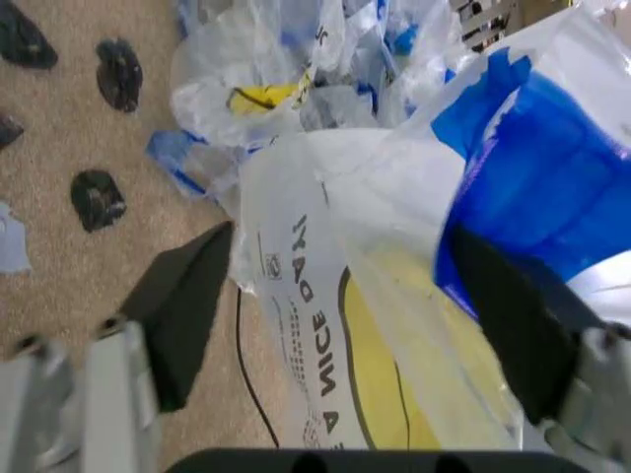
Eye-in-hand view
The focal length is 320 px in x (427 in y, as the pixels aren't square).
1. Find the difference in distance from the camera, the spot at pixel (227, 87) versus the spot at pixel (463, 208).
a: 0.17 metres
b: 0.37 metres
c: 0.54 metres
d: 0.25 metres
b
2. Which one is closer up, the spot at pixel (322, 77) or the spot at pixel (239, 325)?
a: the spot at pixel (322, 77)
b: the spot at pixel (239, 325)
b
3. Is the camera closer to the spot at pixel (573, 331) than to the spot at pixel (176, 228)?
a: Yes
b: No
a
